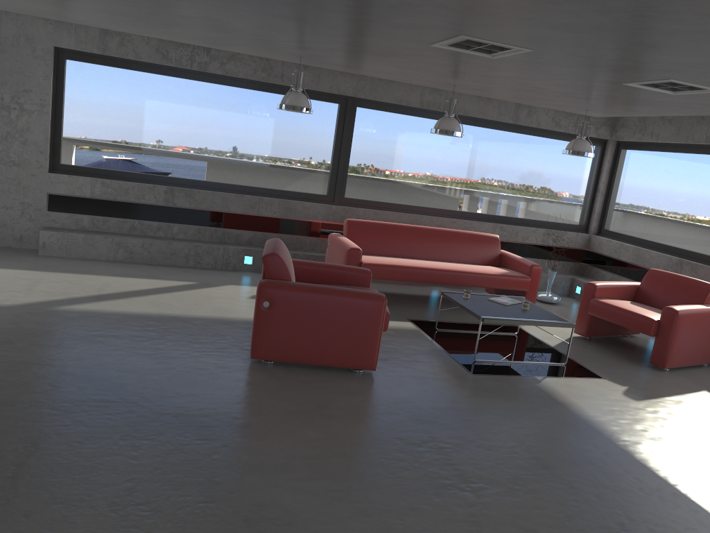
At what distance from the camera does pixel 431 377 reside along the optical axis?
5.18 metres

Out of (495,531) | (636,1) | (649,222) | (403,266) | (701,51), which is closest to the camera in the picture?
(636,1)

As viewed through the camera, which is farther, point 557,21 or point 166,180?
point 166,180

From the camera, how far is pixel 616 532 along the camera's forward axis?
326cm

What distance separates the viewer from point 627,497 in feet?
12.0

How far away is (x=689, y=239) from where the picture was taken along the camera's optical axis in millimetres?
8181

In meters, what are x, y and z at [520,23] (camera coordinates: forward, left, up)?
(3.66, -0.98, 1.44)

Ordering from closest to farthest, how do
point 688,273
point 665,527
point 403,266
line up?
point 665,527, point 403,266, point 688,273

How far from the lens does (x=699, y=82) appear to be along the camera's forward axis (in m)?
4.70

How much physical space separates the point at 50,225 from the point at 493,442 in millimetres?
6152

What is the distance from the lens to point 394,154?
8.82m

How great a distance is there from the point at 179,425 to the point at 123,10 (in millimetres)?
3557

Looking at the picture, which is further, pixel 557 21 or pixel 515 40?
pixel 515 40

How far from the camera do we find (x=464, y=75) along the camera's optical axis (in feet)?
20.1

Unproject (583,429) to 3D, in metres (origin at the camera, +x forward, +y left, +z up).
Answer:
(4.55, -1.69, -1.20)

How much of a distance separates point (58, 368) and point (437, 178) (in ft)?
20.1

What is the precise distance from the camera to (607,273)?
30.7ft

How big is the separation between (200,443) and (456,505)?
4.89 ft

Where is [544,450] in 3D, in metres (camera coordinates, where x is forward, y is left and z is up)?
(4.11, -1.27, -1.23)

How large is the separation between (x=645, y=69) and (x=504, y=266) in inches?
164

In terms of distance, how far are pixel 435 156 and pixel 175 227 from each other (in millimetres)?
3821

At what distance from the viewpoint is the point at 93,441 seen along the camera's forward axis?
3.42 meters

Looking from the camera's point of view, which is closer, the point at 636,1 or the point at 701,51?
the point at 636,1
